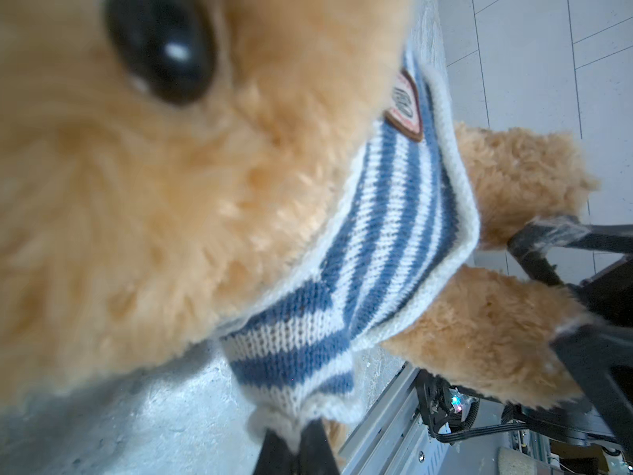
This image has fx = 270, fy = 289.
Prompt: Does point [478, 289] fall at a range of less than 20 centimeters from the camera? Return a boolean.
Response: true

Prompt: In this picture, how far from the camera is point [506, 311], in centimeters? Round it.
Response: 15

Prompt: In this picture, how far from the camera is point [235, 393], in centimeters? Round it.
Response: 14

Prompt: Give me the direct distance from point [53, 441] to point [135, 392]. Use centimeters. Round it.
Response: 3

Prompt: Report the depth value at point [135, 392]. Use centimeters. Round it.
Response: 10

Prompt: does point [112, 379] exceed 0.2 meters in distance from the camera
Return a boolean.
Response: false

